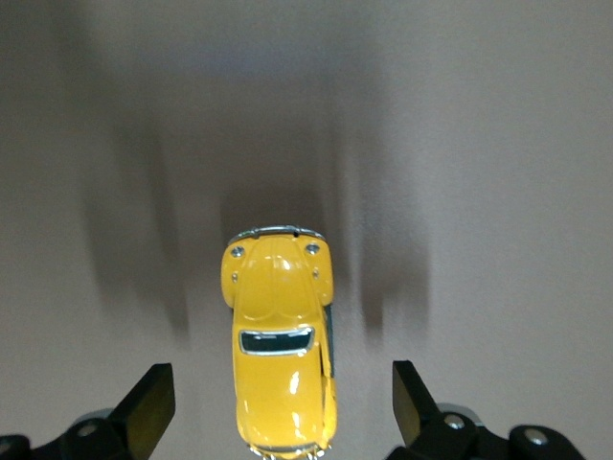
In the gripper's frame, what's the up/down move from the current aim to the car at pixel (281,335)?
[1] 24 mm down [2] 24 mm up
-> [2]
